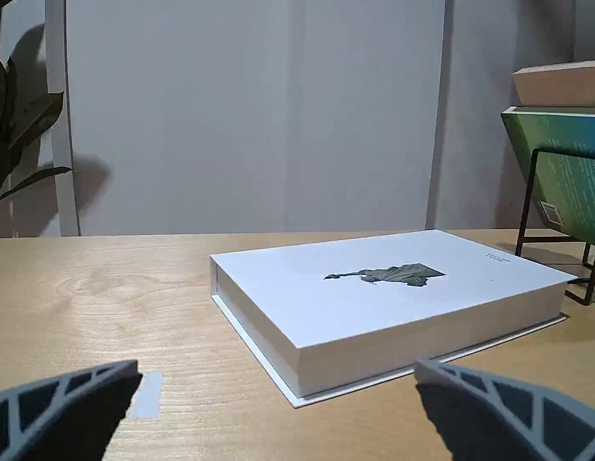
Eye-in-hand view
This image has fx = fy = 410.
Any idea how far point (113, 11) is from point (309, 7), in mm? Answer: about 664 millimetres
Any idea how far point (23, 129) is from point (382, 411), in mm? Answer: about 1270 millimetres
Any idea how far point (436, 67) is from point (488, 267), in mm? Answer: about 1279 millimetres
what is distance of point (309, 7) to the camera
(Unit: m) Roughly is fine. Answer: about 1.30 metres
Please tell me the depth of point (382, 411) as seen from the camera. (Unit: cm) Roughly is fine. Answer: about 23 centimetres
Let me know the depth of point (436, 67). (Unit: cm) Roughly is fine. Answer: about 143 centimetres
